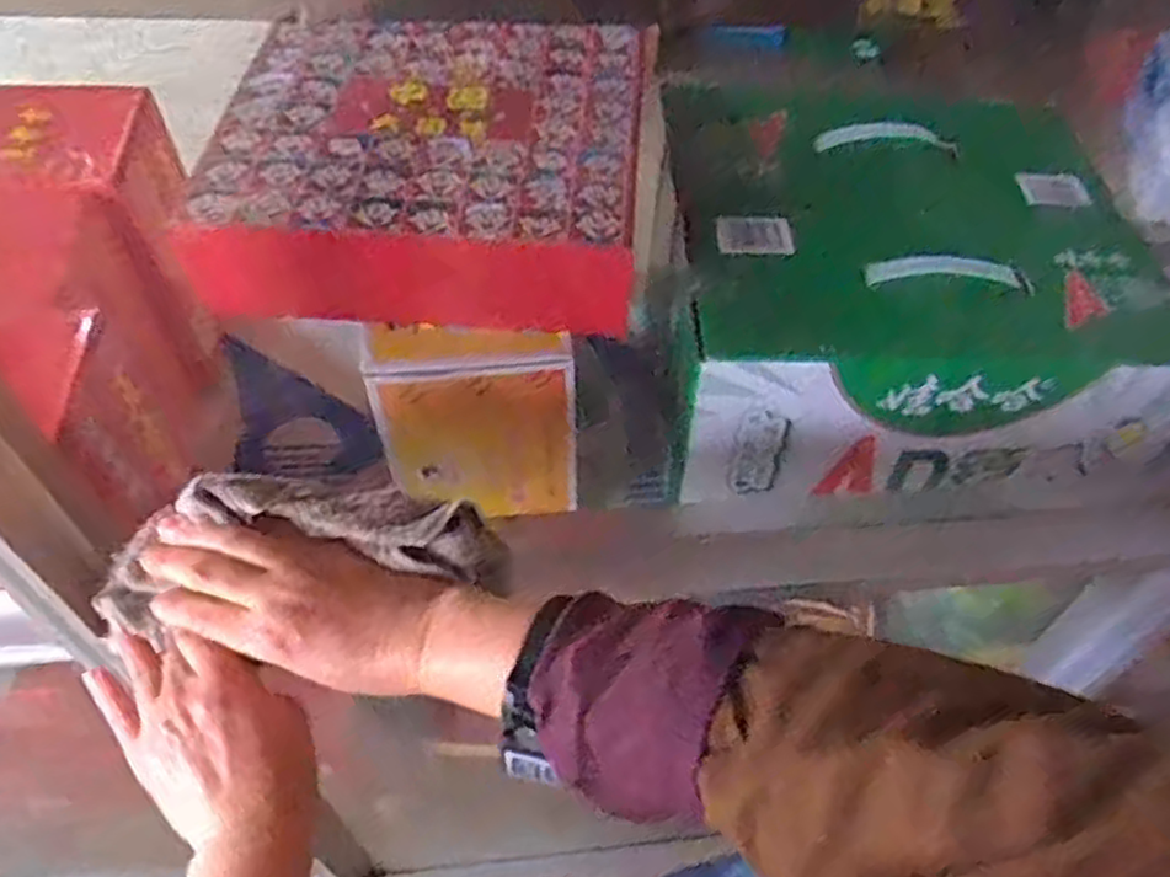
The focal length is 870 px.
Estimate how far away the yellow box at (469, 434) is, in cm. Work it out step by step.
Opposite edges: (367, 401), (575, 401)
True size: about 14.4 cm
Apparent size = 575 - 367 = 208 px
Distance from the camera = focal length * true size / apparent size = 870 * 14.4 / 208 = 60.2 cm
